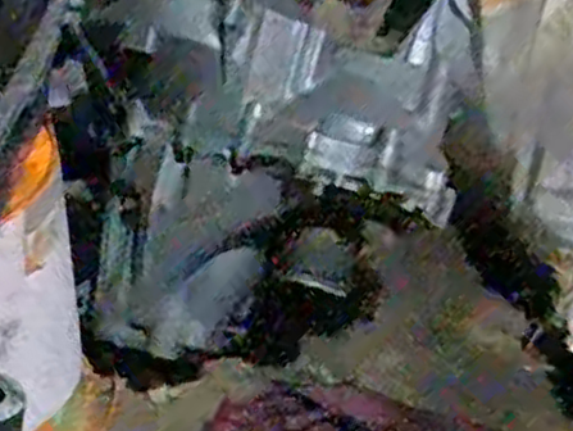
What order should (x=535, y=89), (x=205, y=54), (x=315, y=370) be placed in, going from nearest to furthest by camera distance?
(x=205, y=54) < (x=315, y=370) < (x=535, y=89)

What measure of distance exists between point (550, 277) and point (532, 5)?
0.370 meters

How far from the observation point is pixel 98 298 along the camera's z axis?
3.340 ft

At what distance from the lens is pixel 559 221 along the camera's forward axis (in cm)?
111.7

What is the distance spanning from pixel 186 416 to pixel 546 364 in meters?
0.426

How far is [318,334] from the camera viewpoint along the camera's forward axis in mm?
1019

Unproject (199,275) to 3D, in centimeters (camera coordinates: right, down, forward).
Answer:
(-9.7, 6.6, 100.8)

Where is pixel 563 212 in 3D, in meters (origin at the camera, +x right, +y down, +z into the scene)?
(0.332, -0.003, 1.120)

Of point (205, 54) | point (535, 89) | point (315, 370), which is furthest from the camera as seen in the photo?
point (535, 89)

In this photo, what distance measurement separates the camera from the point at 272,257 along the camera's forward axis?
99.7 cm

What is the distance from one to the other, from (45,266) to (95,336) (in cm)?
27.0

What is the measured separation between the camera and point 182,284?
39.82 inches

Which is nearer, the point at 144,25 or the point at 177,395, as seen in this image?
the point at 144,25

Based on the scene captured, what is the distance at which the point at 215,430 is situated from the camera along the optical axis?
0.972 m

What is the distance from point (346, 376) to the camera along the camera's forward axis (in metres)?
1.014

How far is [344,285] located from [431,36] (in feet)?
1.762

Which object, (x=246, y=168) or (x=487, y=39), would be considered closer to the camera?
(x=246, y=168)

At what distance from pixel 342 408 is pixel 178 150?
33.3 cm

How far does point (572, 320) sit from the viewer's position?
43.81 inches

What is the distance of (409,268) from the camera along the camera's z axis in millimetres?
1030

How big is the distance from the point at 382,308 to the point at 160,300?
9.78 inches

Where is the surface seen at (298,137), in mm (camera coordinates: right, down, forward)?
(11, -76, 906)
